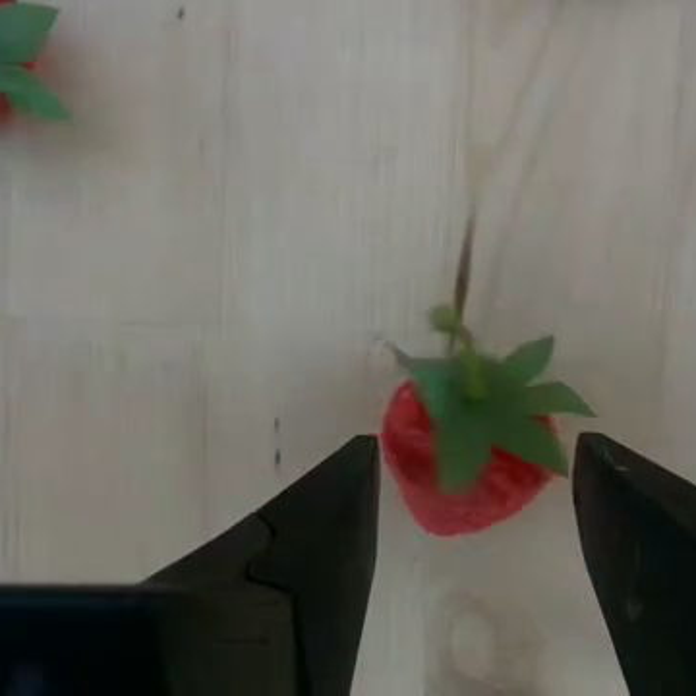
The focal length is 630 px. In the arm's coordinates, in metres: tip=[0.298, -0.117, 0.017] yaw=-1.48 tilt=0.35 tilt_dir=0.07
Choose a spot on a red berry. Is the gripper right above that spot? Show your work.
Red berry: at (447, 513)
Where the gripper would land: (461, 463)
Error right in the picture: about -0.003 m
Error up in the picture: about -0.007 m
Picture right, in the arm's axes = (cos(yaw), sin(yaw)) = (cos(-1.48), sin(-1.48)) = (0.091, -0.996)
Picture up, in the arm's axes = (-sin(yaw), cos(yaw)) = (0.996, 0.091)
Move = error right * picture right + error up * picture up = -0.003 * (0.091, -0.996) + (-0.007) * (0.996, 0.091) = (-0.007, 0.002) m
Target = tip + move = (0.298, -0.117) + (-0.007, 0.002) = (0.291, -0.115) m
Length of the move = sqrt((-0.007)^2 + 0.002^2) = 0.007 m
Lined up (within 0.02 m)? 0.007 < 0.02, so yes
